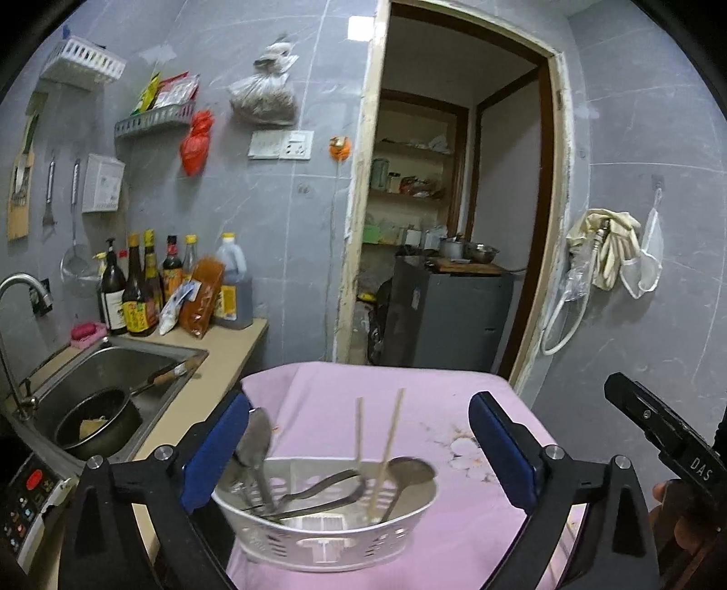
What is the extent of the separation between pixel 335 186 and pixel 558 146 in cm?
84.0

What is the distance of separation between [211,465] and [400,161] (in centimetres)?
222.1

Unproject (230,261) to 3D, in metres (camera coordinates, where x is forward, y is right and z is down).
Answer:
(0.658, -0.331, -0.141)

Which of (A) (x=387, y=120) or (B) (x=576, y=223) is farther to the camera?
(A) (x=387, y=120)

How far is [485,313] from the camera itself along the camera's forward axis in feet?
4.177

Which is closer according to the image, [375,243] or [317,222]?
[317,222]

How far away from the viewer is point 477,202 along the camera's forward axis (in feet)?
5.566

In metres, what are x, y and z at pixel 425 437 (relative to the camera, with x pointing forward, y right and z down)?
(0.426, 0.110, 0.201)

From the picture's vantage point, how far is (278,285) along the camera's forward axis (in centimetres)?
77.1

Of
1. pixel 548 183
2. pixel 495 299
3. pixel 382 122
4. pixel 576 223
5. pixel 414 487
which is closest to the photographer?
pixel 414 487

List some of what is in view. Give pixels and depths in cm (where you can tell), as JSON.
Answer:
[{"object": "white utensil holder", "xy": [317, 540], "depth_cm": 16.2}, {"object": "pink flowered cloth", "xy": [409, 400], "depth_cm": 50.6}, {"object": "ladle", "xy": [409, 472], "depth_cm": 21.1}, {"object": "steel sink", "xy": [104, 368]}, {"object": "dark pan", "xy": [97, 425]}]

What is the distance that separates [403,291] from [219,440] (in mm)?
1443

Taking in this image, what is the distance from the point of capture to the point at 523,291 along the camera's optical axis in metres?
0.968

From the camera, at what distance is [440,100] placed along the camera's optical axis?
158.3cm

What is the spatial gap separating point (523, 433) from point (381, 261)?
6.844 ft

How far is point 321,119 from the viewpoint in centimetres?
61.6

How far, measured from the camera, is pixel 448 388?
547 mm

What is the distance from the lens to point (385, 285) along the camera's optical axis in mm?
1815
